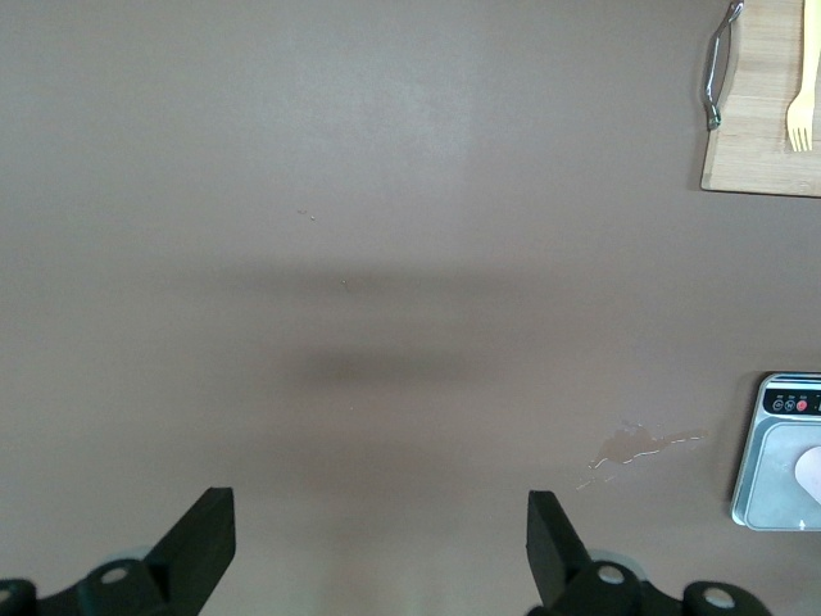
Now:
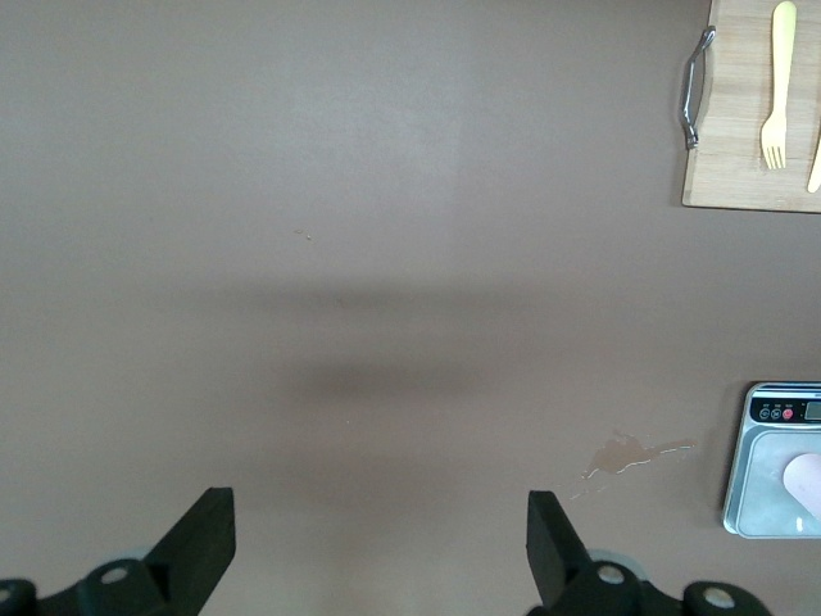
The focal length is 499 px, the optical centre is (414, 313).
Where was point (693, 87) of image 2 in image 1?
[717, 64]
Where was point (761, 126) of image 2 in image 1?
[787, 106]
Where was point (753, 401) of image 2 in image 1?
[767, 392]
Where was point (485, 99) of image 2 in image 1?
[498, 74]
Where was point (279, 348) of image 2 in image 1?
[281, 332]
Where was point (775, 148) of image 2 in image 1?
[801, 129]
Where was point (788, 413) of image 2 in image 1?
[802, 405]
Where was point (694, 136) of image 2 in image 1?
[716, 116]
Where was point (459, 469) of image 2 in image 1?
[465, 457]
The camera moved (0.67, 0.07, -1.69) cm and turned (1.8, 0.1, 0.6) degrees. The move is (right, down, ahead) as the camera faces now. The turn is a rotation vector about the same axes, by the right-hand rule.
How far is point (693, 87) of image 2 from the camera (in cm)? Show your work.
Same point in image 1: (717, 64)
Lens distortion: small
With the camera's turn undone = (717, 64) rotated by (-1.8, -0.1, -0.6) degrees = (709, 80)
Parallax in x = 709 − 693 = 16 px
Pixels from centre = 709 − 414 = 295 px
Depth = (focal length × move right − pixels from centre × move ahead) / parallax = (499 × 0.67 − 295 × (-1.69)) / 16 = (334.33 − (-498.55)) / 16 = 832.88 / 16 = 52.1 cm
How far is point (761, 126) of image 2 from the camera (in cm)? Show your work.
Same point in image 1: (787, 106)
Lens distortion: small
With the camera's turn undone = (787, 106) rotated by (-1.8, -0.1, -0.6) degrees = (779, 121)
Parallax in x = 779 − 761 = 18 px
Pixels from centre = 779 − 414 = 365 px
Depth = (focal length × move right − pixels from centre × move ahead) / parallax = (499 × 0.67 − 365 × (-1.69)) / 18 = (334.33 − (-616.85)) / 18 = 951.18 / 18 = 52.8 cm
